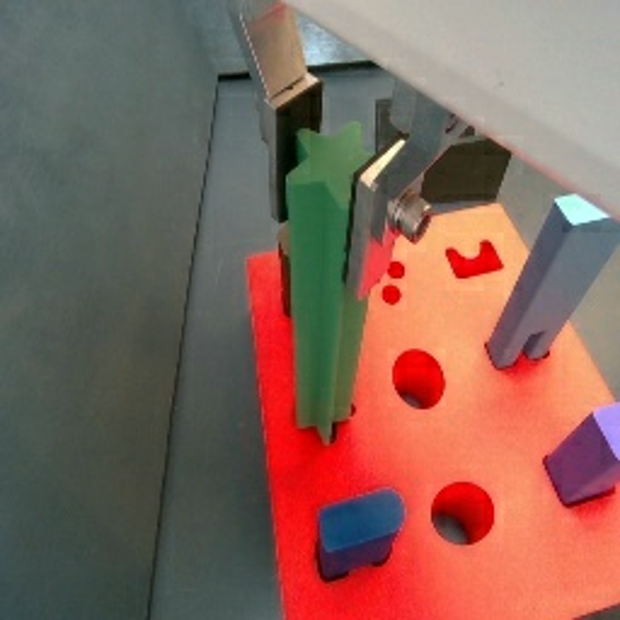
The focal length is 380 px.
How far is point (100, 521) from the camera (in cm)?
23.6
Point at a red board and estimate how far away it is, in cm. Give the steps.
Location: (490, 429)
Edge pixels: (267, 438), (597, 405)
Size in the image = sqrt((597 - 267)**2 + (438 - 405)**2) = 332 px
True size ~ 21.6 cm
Depth = focal length * true size / size in the image = 380 * 21.6 / 332 = 24.7 cm
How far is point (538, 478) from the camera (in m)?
0.23
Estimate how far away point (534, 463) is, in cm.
23.0
